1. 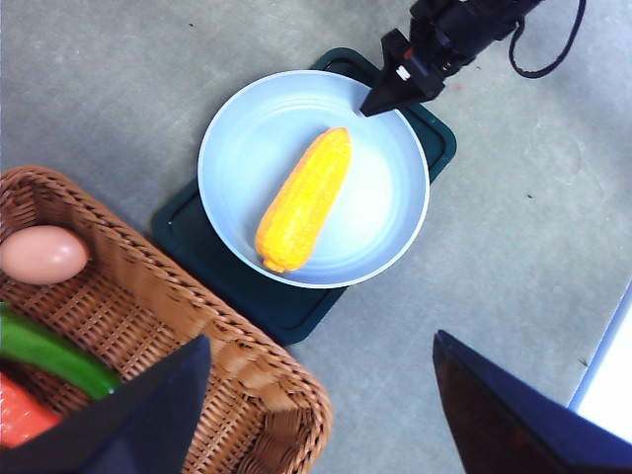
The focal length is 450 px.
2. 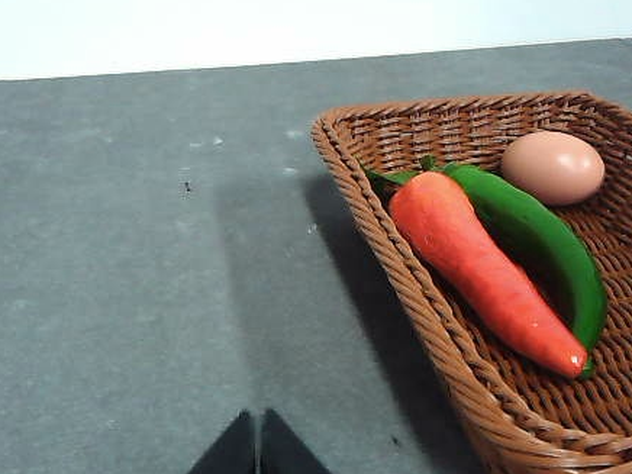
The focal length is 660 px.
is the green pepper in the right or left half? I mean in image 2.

right

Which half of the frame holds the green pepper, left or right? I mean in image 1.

left

